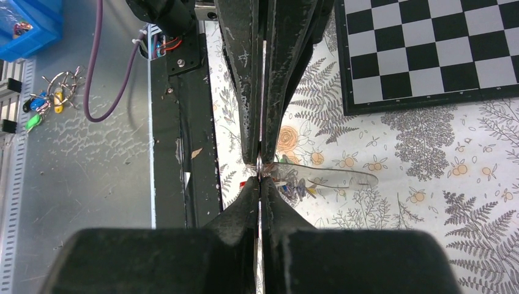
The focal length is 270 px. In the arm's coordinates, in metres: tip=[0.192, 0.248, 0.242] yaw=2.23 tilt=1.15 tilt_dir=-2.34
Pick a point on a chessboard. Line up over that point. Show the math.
Chessboard: at (429, 50)
Where the gripper would land: (316, 202)
Gap right in the picture ≈ 0.162 m
Gap up in the picture ≈ 0.191 m
Picture right, in the arm's axes = (cos(yaw), sin(yaw)) = (cos(2.23), sin(2.23)) = (-0.612, 0.790)
Picture up, in the arm's axes = (-sin(yaw), cos(yaw)) = (-0.790, -0.612)
Move = gap right * picture right + gap up * picture up = 0.162 * (-0.612, 0.790) + 0.191 * (-0.790, -0.612) = (-0.250, 0.011) m
Target = tip + move = (0.192, 0.248) + (-0.250, 0.011) = (-0.058, 0.259) m
Distance to move = sqrt((-0.250)^2 + 0.011^2) = 0.250 m
Already lined up (within 0.02 m)? 0.250 >= 0.02, so no
